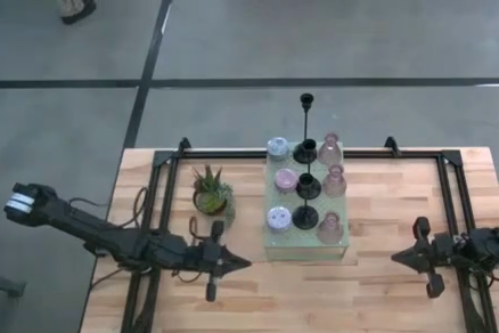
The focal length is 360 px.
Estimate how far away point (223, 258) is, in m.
0.850
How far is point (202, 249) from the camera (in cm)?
76.5
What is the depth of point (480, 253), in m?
0.781
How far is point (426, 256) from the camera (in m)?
0.860
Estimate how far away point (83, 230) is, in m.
0.755
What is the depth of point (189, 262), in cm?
79.9
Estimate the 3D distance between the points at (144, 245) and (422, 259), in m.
0.625
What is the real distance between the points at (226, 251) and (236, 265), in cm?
4.0
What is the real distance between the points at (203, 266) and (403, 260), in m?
0.457
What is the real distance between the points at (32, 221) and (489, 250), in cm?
95.3
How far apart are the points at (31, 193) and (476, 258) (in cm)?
97.1
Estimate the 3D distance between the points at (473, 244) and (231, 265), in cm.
53.5
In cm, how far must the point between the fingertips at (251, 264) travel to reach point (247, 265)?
1.2
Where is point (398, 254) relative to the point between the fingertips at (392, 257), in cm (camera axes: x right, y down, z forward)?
1.2, -0.6, -0.5
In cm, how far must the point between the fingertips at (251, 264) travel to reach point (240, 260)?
2.7
